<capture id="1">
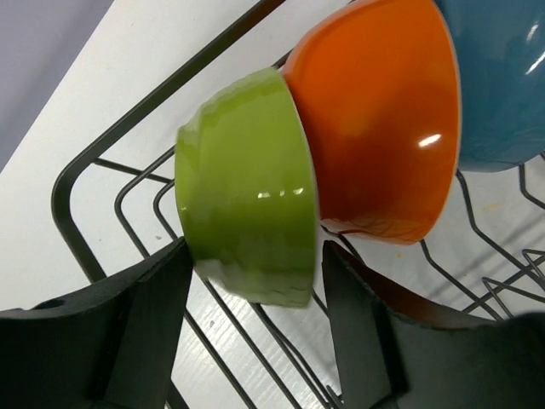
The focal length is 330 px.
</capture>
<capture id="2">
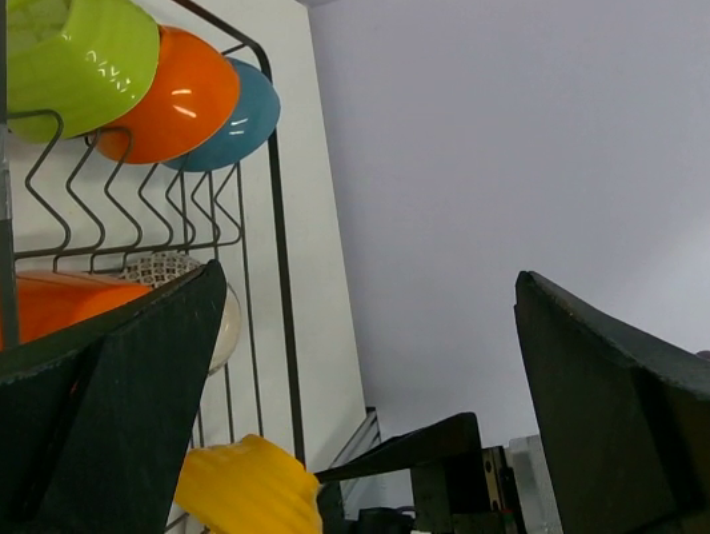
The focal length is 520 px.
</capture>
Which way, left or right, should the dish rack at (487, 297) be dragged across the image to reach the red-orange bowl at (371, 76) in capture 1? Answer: left
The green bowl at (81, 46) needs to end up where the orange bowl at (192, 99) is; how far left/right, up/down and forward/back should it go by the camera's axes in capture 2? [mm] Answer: right by 38, down by 16, forward by 65
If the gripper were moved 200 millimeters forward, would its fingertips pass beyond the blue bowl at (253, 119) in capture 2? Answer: no
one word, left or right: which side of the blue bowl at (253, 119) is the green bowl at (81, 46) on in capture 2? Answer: left
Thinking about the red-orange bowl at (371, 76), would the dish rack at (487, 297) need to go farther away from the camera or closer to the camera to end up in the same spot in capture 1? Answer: closer
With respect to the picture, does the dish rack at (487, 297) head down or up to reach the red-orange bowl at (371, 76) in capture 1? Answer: up
